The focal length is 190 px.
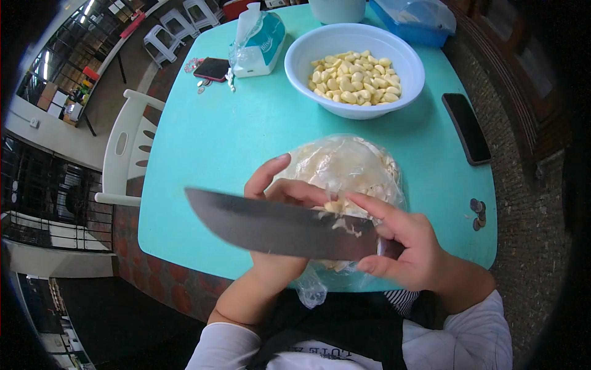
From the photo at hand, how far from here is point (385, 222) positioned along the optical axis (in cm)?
14.9

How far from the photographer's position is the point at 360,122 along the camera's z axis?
31.8cm

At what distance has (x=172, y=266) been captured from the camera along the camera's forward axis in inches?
44.45

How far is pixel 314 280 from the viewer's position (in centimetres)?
21.7

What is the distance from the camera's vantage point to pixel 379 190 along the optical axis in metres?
0.235

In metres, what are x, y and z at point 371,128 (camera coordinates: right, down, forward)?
(0.151, -0.115, 0.312)

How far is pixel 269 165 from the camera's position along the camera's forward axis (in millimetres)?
149

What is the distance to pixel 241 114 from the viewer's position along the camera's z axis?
0.401 metres

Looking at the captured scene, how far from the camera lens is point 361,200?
160 millimetres

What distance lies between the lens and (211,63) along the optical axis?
1.510ft
